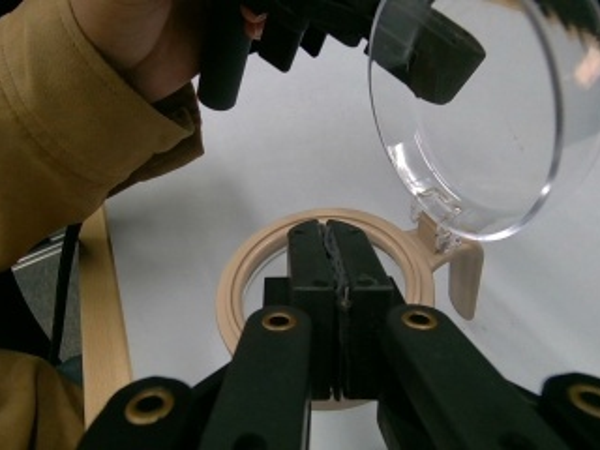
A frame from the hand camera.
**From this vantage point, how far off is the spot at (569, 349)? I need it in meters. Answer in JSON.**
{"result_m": 0.210}

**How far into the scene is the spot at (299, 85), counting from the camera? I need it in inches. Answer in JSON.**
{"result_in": 17.0}

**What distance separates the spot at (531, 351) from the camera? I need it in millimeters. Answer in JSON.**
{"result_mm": 213}

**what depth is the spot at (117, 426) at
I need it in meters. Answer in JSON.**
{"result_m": 0.051}

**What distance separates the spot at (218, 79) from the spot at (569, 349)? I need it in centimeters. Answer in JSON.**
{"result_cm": 23.1}

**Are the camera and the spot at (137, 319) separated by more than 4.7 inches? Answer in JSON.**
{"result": true}

